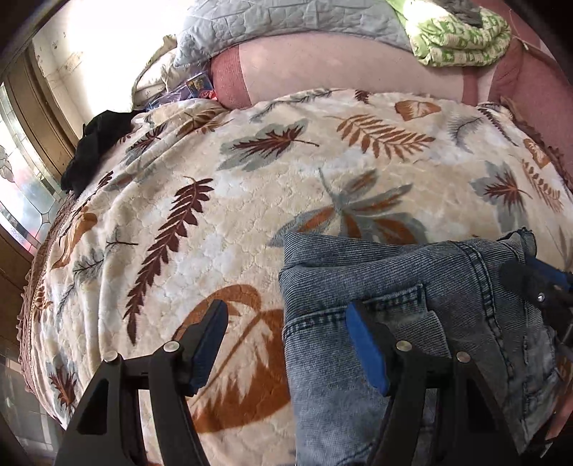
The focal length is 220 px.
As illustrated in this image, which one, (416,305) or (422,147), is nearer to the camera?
(416,305)

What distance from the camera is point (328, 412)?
0.296 feet

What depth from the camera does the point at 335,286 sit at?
4.88 inches

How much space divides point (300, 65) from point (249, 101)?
15.9 cm

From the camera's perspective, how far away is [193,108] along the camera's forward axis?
0.437 metres

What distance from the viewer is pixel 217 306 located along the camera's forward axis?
106 mm

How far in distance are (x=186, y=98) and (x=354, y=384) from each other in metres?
0.669

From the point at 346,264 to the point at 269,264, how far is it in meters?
0.080

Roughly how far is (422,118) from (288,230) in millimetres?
349

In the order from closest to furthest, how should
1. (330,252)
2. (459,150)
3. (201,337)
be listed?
1. (201,337)
2. (330,252)
3. (459,150)

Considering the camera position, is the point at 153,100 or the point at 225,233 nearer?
the point at 225,233

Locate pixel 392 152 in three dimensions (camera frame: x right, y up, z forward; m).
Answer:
(0.148, 0.130, 0.259)

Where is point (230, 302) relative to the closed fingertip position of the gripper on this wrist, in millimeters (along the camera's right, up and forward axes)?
(-47, -12, 48)

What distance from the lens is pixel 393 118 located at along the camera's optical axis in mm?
314

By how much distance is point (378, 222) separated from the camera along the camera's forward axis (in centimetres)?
20.4

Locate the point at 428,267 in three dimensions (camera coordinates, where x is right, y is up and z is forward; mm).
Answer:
(84, -12, 110)

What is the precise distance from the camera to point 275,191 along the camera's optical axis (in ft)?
0.810

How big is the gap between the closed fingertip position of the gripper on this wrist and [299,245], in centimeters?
4.4

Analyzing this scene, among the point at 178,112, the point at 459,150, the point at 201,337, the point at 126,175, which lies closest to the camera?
the point at 201,337

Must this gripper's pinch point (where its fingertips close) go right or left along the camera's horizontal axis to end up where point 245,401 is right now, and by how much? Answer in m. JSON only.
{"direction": "left", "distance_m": 0.028}

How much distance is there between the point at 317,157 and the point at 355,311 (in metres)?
0.229

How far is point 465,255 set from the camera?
105mm

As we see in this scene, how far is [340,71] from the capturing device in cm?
39.6

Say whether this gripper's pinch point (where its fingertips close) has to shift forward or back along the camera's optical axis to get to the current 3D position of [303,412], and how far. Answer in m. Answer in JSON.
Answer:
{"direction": "back", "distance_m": 0.035}

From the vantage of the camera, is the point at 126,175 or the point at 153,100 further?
the point at 153,100

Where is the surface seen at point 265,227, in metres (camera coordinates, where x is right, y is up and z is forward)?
(-0.020, 0.020, 0.221)

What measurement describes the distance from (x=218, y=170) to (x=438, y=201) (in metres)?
0.288
